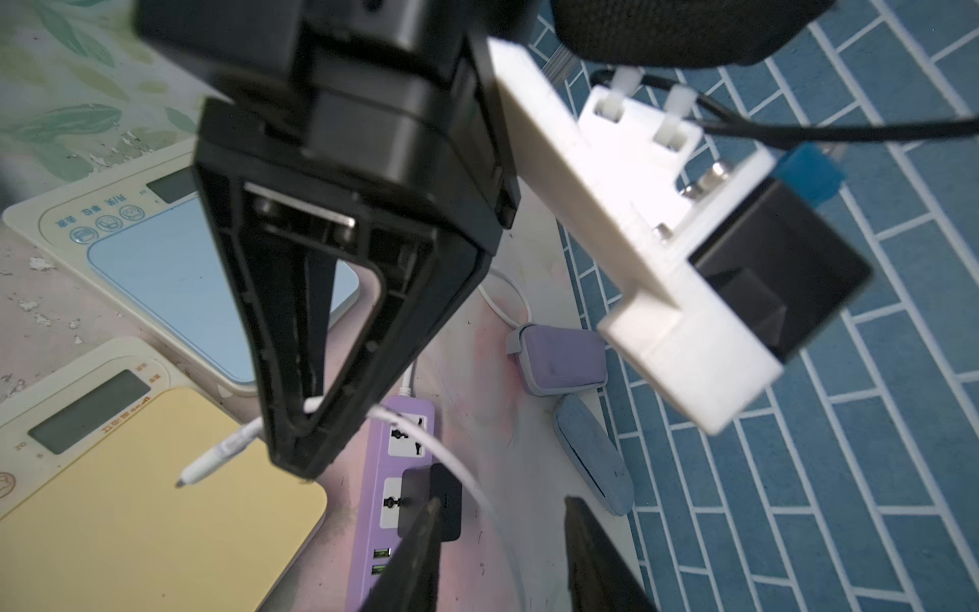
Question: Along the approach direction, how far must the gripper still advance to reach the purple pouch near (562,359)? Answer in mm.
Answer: 322 millimetres

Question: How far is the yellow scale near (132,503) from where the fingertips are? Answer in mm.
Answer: 232 millimetres

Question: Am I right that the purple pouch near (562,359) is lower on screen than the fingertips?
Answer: No

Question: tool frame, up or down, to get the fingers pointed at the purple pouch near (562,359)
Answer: Down

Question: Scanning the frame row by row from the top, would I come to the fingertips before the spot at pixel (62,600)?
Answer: Yes

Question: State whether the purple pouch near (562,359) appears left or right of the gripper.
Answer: Right

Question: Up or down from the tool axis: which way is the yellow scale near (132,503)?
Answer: Down

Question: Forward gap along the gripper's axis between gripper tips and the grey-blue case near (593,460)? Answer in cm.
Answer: 26 centimetres

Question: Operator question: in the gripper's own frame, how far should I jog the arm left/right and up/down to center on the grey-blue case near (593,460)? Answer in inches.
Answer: Right by 5 inches, then down by 10 inches

